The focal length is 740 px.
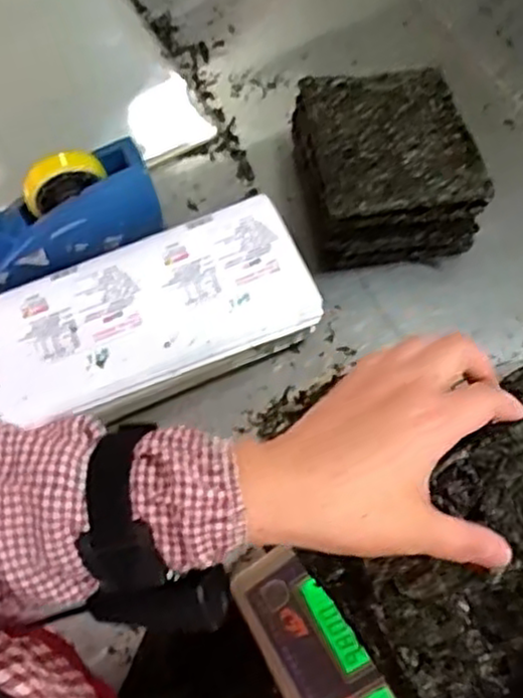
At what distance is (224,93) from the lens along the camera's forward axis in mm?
982

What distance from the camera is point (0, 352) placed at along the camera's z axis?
2.460 feet

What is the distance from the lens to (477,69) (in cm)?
101.0

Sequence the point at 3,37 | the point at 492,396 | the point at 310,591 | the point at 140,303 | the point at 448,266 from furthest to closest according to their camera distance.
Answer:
the point at 3,37, the point at 448,266, the point at 140,303, the point at 310,591, the point at 492,396

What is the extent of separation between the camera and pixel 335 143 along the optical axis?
0.828m

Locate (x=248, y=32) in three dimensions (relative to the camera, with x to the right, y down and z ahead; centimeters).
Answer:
(-1.7, -43.7, 105.2)

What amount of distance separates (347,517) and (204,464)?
0.231 feet

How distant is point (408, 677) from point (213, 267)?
0.515 meters

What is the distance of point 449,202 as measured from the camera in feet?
2.575

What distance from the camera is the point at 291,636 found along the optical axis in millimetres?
503

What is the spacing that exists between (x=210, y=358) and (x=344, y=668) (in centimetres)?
36.4

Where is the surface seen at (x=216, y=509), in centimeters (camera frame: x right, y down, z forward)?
(-2.0, 7.2, 32.5)

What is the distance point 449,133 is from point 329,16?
360 mm

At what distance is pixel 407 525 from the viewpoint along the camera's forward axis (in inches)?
13.52

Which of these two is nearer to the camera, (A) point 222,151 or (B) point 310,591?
(B) point 310,591

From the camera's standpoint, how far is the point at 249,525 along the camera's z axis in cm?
33.2

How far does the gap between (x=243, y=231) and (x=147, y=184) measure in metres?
0.119

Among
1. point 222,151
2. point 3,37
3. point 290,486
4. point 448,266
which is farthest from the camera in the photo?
point 3,37

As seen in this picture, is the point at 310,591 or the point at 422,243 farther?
the point at 422,243

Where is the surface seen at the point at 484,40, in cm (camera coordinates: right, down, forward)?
(30.5, -42.0, 103.4)

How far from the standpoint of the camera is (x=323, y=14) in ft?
3.559

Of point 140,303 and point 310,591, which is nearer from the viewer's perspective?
point 310,591

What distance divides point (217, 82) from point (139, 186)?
0.247m
